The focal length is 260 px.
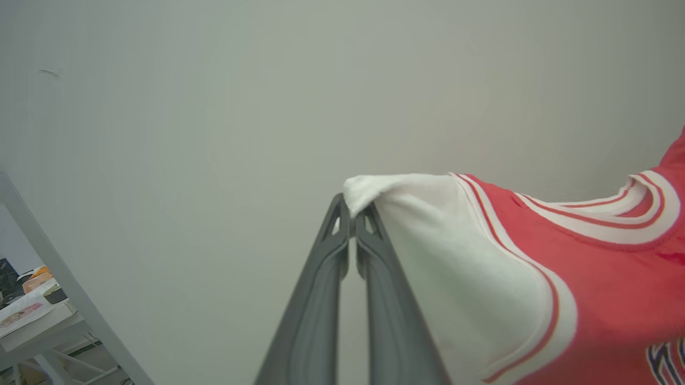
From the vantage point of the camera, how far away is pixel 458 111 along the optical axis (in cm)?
38.1

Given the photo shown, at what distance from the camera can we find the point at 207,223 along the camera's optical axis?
0.35m

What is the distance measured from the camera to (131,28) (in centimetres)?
29.7

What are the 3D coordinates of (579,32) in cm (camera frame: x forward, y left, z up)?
(38.5, -36.9, 23.5)

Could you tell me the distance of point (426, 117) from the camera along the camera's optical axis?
1.229 ft

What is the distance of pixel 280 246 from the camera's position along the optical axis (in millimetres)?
392

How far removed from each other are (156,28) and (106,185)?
205 millimetres

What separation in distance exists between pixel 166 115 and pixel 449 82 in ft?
1.23

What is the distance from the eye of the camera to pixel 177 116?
320mm

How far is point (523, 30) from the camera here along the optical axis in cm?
36.8

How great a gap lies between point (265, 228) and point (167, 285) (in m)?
0.16

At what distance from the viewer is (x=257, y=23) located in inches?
12.37

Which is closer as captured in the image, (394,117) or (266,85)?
(266,85)

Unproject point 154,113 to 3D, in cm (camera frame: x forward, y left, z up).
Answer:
(31.5, 23.0, 8.7)

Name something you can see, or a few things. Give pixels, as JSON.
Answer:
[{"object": "garment", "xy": [588, 283]}]

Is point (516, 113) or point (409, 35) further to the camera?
point (516, 113)

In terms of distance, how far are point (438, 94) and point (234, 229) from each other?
34.5 cm
